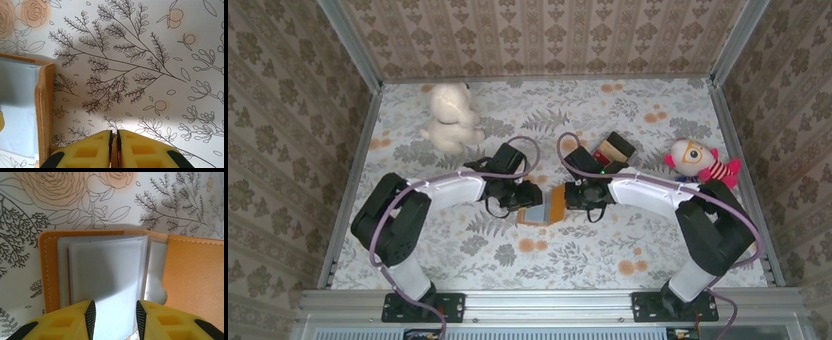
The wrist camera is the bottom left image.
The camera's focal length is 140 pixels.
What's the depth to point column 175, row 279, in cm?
10.6 centimeters

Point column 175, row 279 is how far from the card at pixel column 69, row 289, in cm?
7.9 centimeters

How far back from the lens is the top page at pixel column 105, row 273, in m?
0.095 meters

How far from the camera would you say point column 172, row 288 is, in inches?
4.3 inches

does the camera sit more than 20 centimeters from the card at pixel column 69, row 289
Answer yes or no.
No

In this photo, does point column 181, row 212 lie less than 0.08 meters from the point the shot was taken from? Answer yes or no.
No

